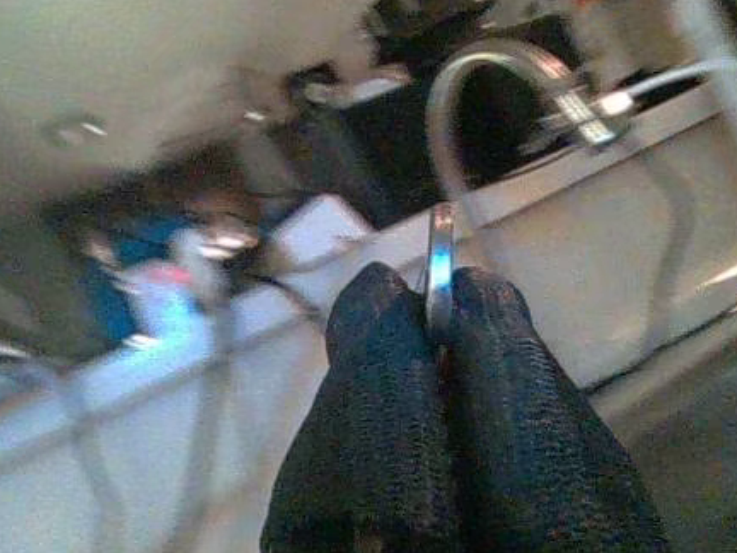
The point at (343, 50) vs the point at (560, 232), which is nearer the lens?

point at (560, 232)

The point at (534, 477) vs the point at (331, 343), which is nearer the lens?

point at (534, 477)

Let me know the depth of the point at (655, 441). [inches] Just the number.

22.8

How much distance separates the camera from the point at (149, 280), in inches? Just the number.

23.2

Could you work out the distance between the point at (560, 232) and the point at (343, 50), in inches? Just the number.

15.1

Depth estimate for the point at (249, 308), please. [inches] Just the number.

21.8

How far would I have to move to get from the point at (534, 477) to the point at (331, 343) in a straight line, in inches? Just the number.

1.2

